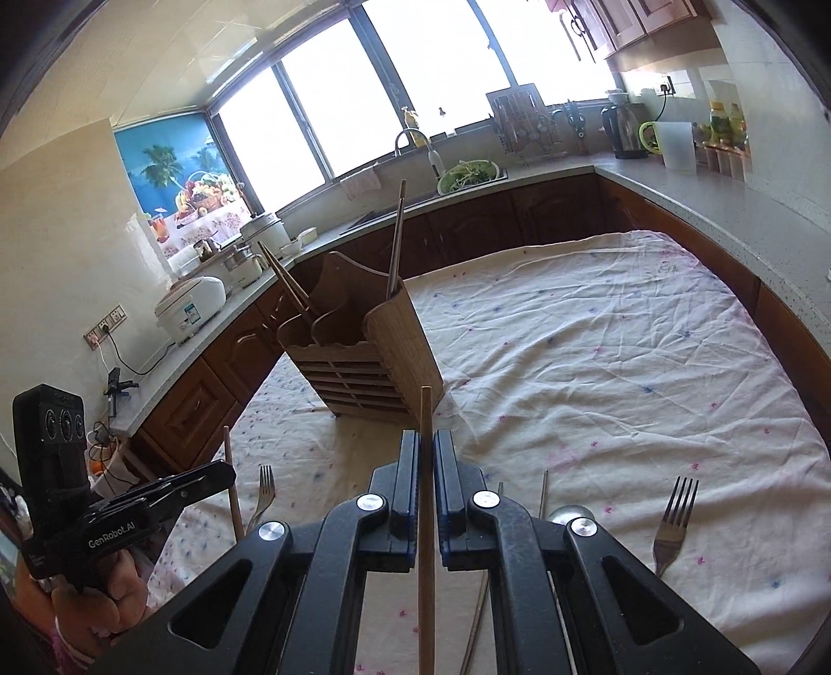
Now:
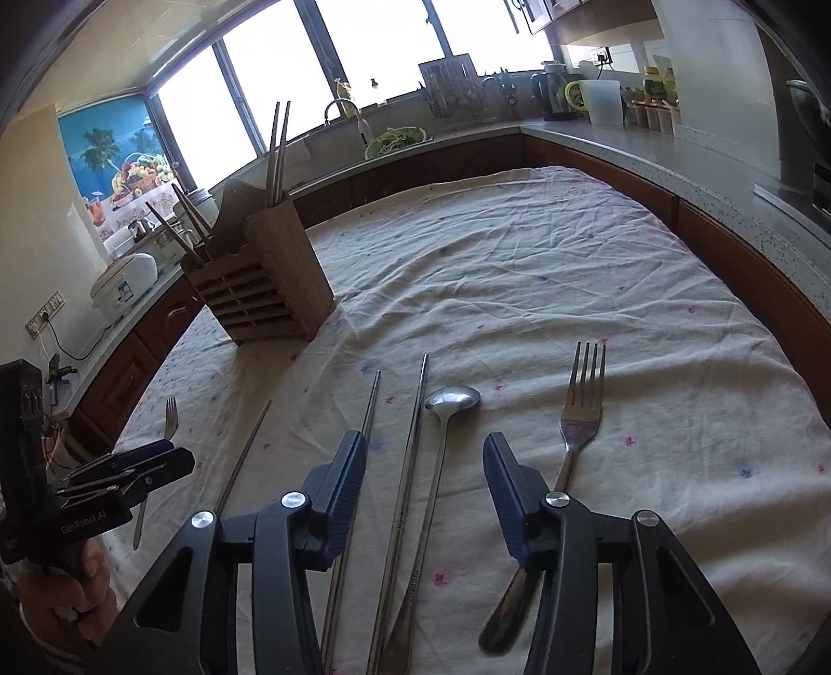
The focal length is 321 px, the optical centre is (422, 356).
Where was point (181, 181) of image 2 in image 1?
[247, 202]
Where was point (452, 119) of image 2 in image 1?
[523, 153]
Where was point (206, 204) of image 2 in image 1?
[274, 229]
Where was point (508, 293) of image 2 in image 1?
[618, 405]
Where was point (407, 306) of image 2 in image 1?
[522, 408]
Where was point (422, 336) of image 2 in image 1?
[540, 447]
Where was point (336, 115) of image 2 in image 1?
[405, 144]
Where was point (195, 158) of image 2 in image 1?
[260, 179]
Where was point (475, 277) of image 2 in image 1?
[585, 381]
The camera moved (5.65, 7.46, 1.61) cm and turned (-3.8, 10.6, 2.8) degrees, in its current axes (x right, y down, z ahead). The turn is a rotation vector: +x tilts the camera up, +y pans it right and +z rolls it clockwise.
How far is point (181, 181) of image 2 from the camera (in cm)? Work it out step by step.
Match in image 1: (247, 202)
Lens distortion: too large to triangulate
Depth ≈ 160.7 cm
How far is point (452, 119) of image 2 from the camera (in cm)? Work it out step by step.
Match in image 1: (523, 153)
Lens distortion: too large to triangulate
Depth ≈ 125.3 cm
